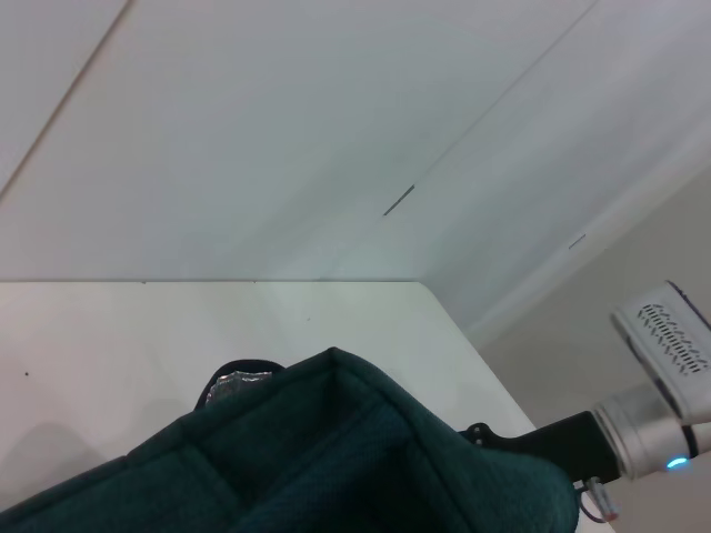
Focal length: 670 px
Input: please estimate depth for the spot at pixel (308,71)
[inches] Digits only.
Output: 16.7
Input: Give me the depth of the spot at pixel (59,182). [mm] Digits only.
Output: 382
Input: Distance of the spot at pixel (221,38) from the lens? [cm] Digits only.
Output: 36.2
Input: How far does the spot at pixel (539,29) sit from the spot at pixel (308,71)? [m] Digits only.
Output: 0.226
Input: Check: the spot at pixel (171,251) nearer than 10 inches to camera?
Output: no
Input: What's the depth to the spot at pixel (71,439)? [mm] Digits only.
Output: 388
